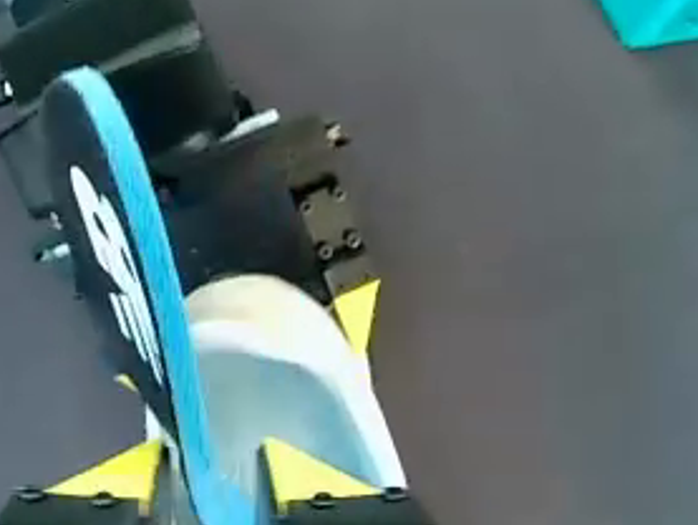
Tell me the distance from the viewpoint to the spot at 162,41. Tell me briefly. Answer: The spot at 162,41 appears at a camera distance of 14.4cm.
hey which is further back, the spot at 313,26 or the spot at 79,49
Use a full sentence. Answer: Comparing the spot at 79,49 and the spot at 313,26, the more distant object is the spot at 313,26.
Give the depth of the spot at 313,503 relative to the camera. Use a full sentence. Answer: From the look of it, the spot at 313,503 is 8.9cm from the camera.
depth of the spot at 28,11
Use a full sentence. Answer: Seen from the camera, the spot at 28,11 lies at a depth of 13.8cm.
Determine whether the spot at 223,215 is located at a distance greater than 9.3cm from the camera. True or false? Answer: True.
Depth to the spot at 606,122, please. Use a full sentence. Answer: The distance between the lens and the spot at 606,122 is 28.1cm.
How far from the spot at 606,122 is the spot at 162,41? Use a full sentence. Answer: The segment joining the spot at 162,41 and the spot at 606,122 has a length of 25.1cm.
